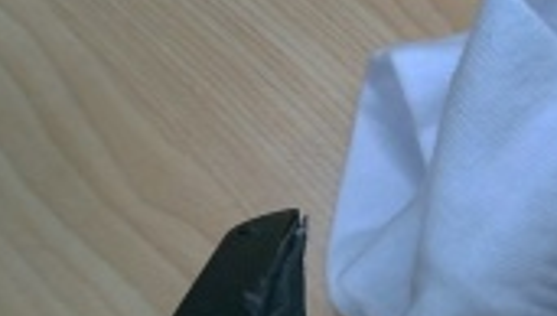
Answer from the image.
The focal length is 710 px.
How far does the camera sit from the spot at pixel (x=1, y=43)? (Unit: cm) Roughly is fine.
Approximately 27 centimetres.
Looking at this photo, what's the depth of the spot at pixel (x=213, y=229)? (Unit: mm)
Approximately 197 millimetres.
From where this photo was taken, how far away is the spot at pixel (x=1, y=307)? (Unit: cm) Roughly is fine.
Approximately 20 centimetres.
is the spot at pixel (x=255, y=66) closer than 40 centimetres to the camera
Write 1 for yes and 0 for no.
1
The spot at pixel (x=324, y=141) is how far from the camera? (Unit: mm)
Approximately 203 millimetres.
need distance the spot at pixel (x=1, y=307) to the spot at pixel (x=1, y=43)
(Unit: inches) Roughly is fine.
Approximately 4 inches.
